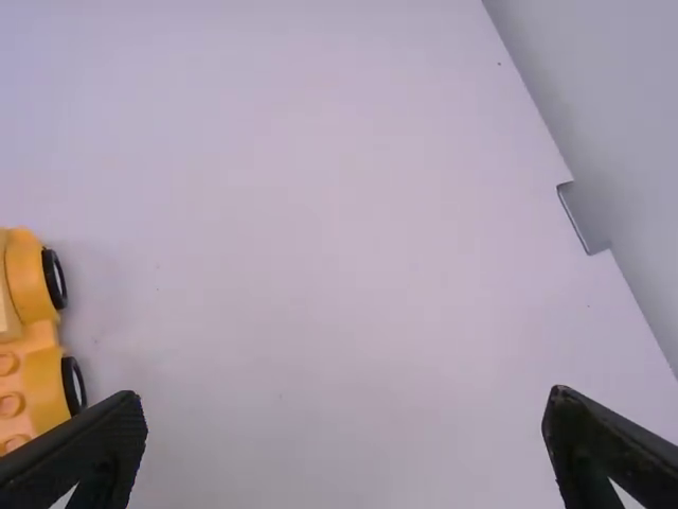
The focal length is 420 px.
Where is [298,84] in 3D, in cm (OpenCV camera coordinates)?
(-2.9, -12.0, 28.3)

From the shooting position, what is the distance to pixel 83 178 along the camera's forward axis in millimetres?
211

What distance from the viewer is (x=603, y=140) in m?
0.363

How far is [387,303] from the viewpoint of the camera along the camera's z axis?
256 millimetres

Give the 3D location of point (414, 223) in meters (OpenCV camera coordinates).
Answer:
(0.051, -0.025, 0.284)

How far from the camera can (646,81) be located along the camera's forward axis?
1.067 feet

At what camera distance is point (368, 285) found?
254 millimetres

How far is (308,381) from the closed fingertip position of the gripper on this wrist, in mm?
132

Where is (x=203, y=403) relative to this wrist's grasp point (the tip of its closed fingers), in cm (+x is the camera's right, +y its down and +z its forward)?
(-6.6, 3.5, 10.5)

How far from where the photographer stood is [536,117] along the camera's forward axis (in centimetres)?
37.7

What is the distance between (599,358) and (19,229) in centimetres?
36.8

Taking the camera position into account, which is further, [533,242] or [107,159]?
[533,242]

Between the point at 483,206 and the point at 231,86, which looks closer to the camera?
the point at 231,86

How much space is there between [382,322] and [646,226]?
0.868 feet

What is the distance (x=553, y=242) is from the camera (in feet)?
1.089

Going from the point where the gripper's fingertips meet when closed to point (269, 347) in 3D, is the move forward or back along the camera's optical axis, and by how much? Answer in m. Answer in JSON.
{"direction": "forward", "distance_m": 0.125}

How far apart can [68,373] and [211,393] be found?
2.51 inches

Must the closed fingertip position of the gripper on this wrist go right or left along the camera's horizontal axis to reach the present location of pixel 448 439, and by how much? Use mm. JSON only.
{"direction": "right", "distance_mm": 63}

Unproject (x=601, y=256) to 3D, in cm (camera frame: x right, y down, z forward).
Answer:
(22.2, -0.3, 35.0)

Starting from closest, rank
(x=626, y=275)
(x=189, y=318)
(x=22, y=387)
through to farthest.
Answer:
(x=22, y=387) → (x=189, y=318) → (x=626, y=275)

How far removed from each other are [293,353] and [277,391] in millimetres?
22

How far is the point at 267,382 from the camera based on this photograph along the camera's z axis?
214 millimetres

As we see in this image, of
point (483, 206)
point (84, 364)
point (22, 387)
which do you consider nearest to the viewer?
point (22, 387)

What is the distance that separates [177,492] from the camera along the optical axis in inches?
7.25

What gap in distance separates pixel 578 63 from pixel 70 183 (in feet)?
1.328

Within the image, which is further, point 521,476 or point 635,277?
point 635,277

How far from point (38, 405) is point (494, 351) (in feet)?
0.808
